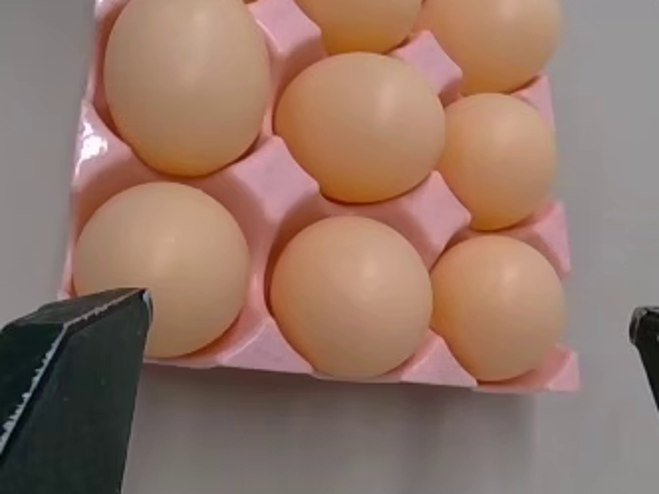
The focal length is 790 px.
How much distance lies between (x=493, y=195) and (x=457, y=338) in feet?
0.137

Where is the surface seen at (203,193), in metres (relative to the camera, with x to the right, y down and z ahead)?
(-0.028, -0.012, 0.179)

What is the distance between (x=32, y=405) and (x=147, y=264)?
9.9 centimetres

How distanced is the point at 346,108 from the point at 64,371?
0.136 metres

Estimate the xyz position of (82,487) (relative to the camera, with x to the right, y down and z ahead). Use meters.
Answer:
(-0.024, 0.023, 0.076)

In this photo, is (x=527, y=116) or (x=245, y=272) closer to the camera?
(x=245, y=272)

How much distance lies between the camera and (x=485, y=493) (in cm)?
20.8

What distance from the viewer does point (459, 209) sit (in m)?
0.212

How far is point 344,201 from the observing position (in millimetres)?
202

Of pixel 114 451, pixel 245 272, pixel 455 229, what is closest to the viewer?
pixel 114 451

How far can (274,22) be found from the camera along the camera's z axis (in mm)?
208

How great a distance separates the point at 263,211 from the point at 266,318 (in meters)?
0.026

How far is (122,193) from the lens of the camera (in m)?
0.174

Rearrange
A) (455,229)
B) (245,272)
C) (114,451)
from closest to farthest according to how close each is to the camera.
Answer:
(114,451) → (245,272) → (455,229)

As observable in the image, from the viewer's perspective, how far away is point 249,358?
174 mm

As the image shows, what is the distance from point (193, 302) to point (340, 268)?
3.6cm

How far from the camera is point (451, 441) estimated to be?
213 millimetres

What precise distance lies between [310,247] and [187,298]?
35mm

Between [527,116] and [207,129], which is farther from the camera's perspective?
[527,116]

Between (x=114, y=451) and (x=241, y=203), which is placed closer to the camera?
(x=114, y=451)

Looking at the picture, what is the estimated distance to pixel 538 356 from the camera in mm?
199

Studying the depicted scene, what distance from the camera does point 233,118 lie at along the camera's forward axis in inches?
7.18

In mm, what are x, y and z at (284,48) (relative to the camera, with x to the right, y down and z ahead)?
(-11, -51, 206)
